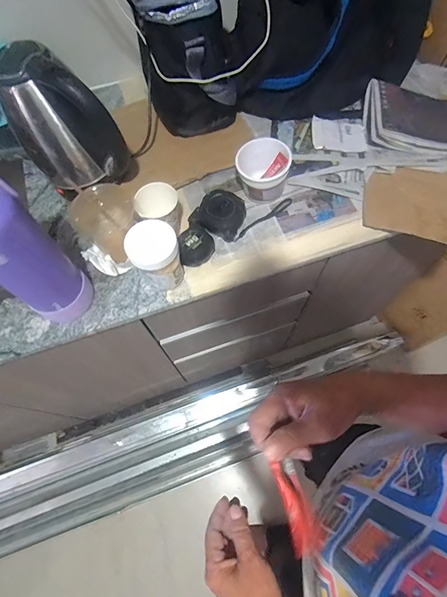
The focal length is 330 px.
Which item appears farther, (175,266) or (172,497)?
(172,497)

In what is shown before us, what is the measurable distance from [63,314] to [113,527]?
3.663ft

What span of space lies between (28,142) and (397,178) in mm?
664

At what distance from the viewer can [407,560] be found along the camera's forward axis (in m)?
0.248

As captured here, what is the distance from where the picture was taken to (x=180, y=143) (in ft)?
2.280

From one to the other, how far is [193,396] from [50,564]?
2.575 feet

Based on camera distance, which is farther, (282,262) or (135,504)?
(135,504)

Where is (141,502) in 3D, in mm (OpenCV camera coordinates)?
(-321, 801, 1306)

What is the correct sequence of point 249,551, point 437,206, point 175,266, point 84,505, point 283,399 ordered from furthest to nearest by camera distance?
1. point 84,505
2. point 437,206
3. point 175,266
4. point 249,551
5. point 283,399

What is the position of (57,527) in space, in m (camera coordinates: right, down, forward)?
(-0.630, 0.867, 1.262)

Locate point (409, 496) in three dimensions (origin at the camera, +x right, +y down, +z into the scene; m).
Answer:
(0.173, 0.183, 0.308)

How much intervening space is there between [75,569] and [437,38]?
1971 millimetres

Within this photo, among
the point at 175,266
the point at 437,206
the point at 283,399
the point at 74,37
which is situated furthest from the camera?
the point at 74,37

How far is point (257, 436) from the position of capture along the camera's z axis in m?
0.333

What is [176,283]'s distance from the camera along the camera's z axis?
564 millimetres

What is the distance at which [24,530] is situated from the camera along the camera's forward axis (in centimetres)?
125.3

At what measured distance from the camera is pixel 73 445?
1331 mm

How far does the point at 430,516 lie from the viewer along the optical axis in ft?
0.881

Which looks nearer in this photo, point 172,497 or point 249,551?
point 249,551

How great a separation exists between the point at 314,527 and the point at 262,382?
45.41 inches

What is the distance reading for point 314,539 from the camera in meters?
0.274

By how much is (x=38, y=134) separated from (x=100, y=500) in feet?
4.199

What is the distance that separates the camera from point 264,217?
61.6 cm
